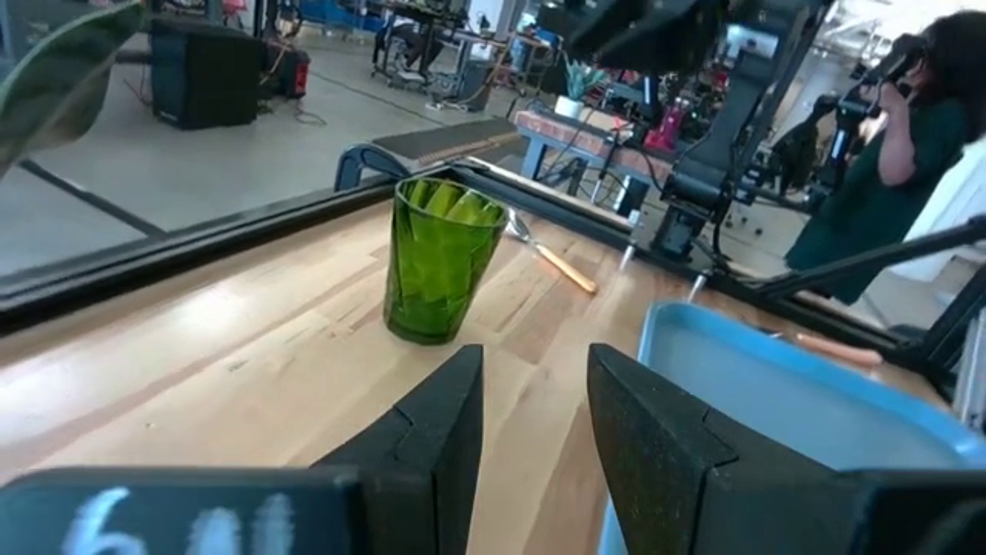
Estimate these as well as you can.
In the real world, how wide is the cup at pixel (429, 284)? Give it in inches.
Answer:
2.8 inches
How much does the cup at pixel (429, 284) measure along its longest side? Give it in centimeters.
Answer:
13.6 centimeters
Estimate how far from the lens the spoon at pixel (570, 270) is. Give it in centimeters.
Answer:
61.5 centimeters
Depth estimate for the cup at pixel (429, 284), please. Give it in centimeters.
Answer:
37.7 centimeters
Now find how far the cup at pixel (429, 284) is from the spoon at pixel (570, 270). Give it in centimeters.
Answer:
27.7 centimeters
